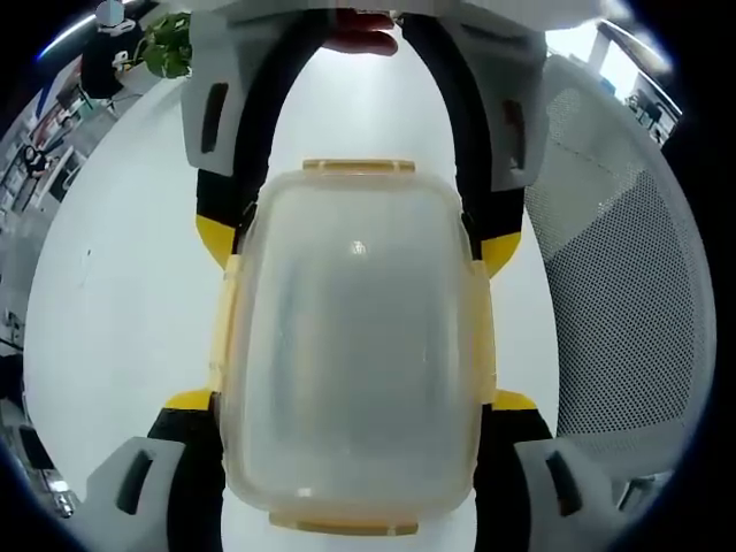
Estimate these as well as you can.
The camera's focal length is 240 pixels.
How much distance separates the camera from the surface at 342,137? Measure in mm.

Around 248 millimeters

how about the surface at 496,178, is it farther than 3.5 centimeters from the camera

Yes

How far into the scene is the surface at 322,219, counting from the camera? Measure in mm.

Around 163 millimeters

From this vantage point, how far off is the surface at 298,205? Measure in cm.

Around 16.6 centimeters

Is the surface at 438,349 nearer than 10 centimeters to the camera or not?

No

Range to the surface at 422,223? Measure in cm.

Around 16.4 centimeters

